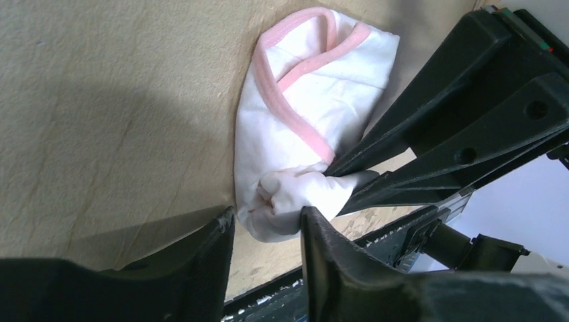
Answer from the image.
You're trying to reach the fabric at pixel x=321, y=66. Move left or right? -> The fabric at pixel x=321, y=66? right.
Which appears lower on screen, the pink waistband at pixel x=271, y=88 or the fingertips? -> The fingertips are lower in the image.
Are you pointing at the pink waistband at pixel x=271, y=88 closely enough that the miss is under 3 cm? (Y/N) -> N
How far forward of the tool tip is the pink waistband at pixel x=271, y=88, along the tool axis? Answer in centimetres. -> Roughly 2.5 cm.
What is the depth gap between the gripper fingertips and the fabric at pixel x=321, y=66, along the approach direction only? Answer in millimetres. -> About 47 mm.
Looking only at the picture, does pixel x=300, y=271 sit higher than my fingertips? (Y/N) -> N.
